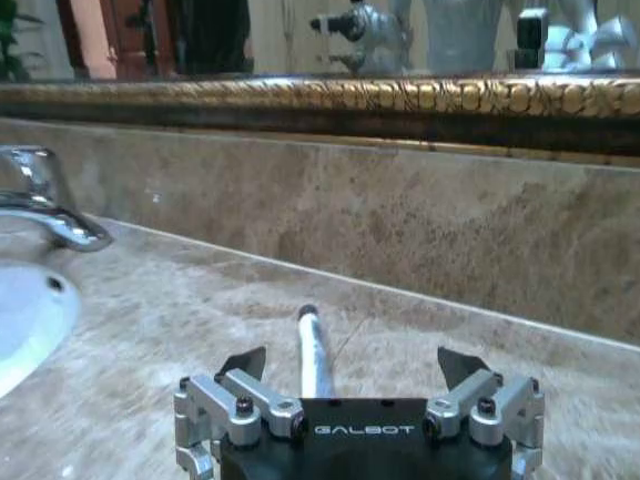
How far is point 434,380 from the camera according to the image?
30.7 cm

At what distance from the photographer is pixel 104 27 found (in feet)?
7.278

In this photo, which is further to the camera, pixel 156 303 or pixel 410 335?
pixel 156 303

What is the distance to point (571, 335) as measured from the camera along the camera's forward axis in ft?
1.090

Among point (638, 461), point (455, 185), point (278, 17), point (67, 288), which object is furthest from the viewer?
point (278, 17)

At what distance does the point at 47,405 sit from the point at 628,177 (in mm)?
515

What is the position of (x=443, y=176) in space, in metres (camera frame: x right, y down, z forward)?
(0.124, -0.048, 0.357)

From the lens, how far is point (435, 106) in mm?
333

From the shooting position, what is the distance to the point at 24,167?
1.754ft

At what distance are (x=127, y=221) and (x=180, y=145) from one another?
188 mm

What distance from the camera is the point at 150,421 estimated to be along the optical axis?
11.76 inches

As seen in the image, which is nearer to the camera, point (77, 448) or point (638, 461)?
point (638, 461)

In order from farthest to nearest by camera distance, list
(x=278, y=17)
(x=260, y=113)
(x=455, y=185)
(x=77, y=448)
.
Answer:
(x=278, y=17), (x=260, y=113), (x=455, y=185), (x=77, y=448)

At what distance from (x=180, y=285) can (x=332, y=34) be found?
75.8cm

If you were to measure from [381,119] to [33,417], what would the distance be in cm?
37.3

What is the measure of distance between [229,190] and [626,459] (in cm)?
45.6

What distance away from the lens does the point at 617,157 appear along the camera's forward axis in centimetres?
28.6

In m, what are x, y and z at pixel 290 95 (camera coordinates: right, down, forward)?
(-0.033, -0.120, 0.402)

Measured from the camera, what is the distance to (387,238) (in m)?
0.405

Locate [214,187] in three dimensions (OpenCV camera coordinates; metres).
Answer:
(-0.148, -0.055, 0.511)

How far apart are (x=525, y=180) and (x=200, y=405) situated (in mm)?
308

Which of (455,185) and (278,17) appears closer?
(455,185)

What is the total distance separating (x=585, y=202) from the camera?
11.96 inches
